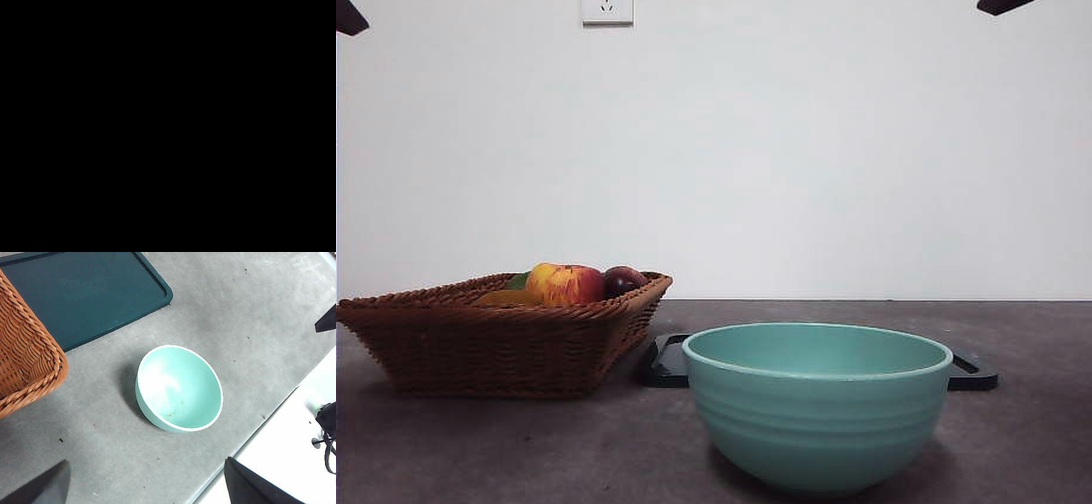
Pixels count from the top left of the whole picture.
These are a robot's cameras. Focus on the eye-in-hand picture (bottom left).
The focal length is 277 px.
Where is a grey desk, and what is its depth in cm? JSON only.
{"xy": [101, 455], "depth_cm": 33.2}
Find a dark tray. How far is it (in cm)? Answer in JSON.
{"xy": [83, 295], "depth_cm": 41.6}
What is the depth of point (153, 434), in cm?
36.9
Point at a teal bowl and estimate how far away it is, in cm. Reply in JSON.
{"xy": [180, 388], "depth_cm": 41.1}
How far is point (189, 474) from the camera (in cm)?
36.5
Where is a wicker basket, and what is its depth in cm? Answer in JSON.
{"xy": [3, 356], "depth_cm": 32.8}
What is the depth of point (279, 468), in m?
0.427
